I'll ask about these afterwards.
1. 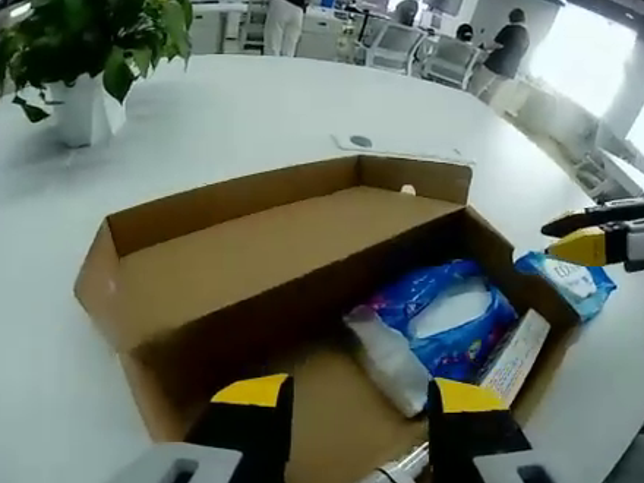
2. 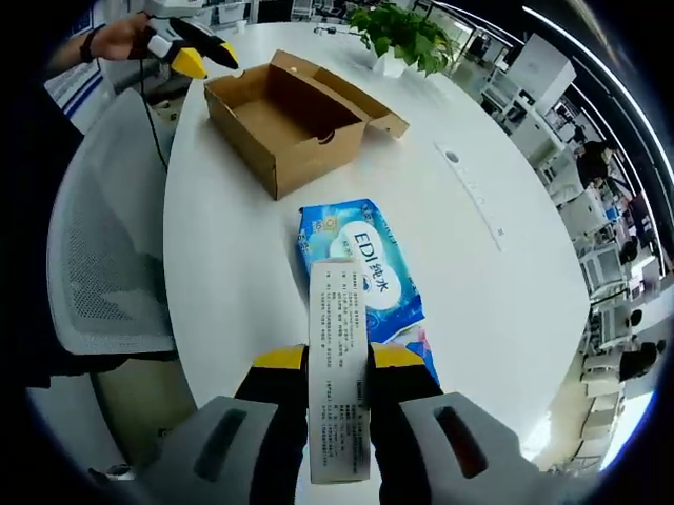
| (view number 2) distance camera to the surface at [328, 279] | 4.4 in |
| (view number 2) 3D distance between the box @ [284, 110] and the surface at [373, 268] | 14.9 in |
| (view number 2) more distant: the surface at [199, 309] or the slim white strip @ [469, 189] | the slim white strip @ [469, 189] |
